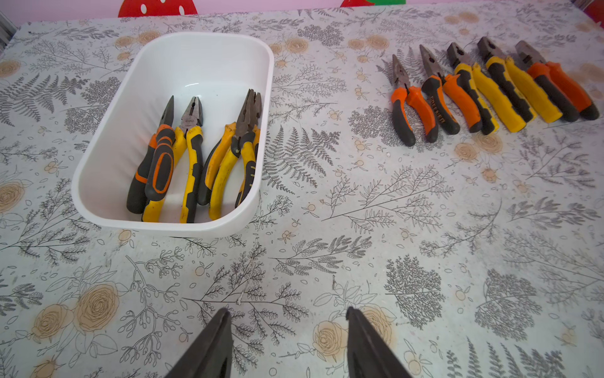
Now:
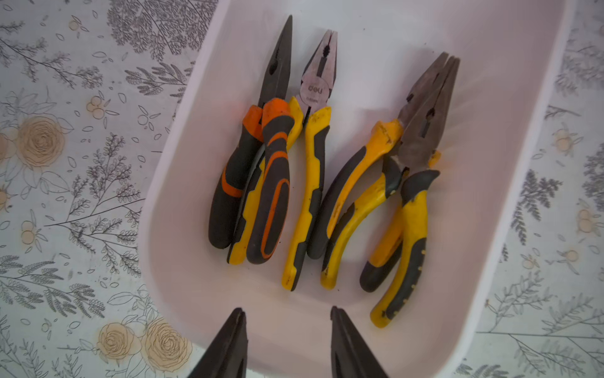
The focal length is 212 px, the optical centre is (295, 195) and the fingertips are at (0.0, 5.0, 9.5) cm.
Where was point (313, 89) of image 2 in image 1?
[188, 121]
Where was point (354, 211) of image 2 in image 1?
[219, 168]
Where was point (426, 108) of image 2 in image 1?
[243, 111]
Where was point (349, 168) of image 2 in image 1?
[214, 149]
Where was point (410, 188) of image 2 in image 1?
[241, 143]
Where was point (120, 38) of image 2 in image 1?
[72, 130]
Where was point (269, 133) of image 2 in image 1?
[159, 138]
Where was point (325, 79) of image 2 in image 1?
[194, 115]
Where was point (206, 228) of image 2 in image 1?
[125, 203]
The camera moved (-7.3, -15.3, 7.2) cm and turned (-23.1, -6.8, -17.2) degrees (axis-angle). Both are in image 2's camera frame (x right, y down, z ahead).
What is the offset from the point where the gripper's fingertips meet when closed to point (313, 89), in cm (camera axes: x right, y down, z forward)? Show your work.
Match in image 1: (188, 121)
Lens distortion: small
With the camera's turn undone = (188, 121) rotated by (23.1, 6.8, 17.2) degrees = (238, -25)
Disparity in y = -25 − 89 = -114 px
Pixels from centre = -25 − 195 = -220 px
Depth = (focal length × move down − pixels from centre × move ahead) / disparity = (212 × (-15.3) − (-220) × 7.2) / (-114) = (-3243.6 − (-1584)) / (-114) = -1659.6 / (-114) = 14.6 cm
Right of the camera ≈ 1.3 cm
Down from the camera ≈ -6.9 cm
From the fingertips = (right, down, depth) − fingertips = (1.3, -6.9, 14.6) − (0.0, 5.0, 9.5) = (1.3, -11.9, 5.1) cm
Between the fingers? no
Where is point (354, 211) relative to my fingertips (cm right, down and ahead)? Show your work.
Match in image 1: (219, 168)
Lens distortion: small
With the camera's turn undone = (219, 168) rotated by (23.1, 6.8, 17.2) degrees = (263, 53)
Disparity in y = 53 − 211 = -158 px
Pixels from centre = 53 − 195 = -142 px
Depth = (focal length × move down − pixels from centre × move ahead) / disparity = (212 × (-15.3) − (-142) × 7.2) / (-158) = (-3243.6 − (-1022.4)) / (-158) = -2221.2 / (-158) = 14.1 cm
Right of the camera = (x − centre x) × depth / focal length = (354 − 295) × 14.1 / 212 = 3.9 cm
Down from the camera = (y − centre y) × depth / focal length = (211 − 195) × 14.1 / 212 = 1.1 cm
From the fingertips = (right, down, depth) − fingertips = (3.9, 1.1, 14.1) − (0.0, 5.0, 9.5) = (3.9, -3.9, 4.6) cm
Between the fingers? no
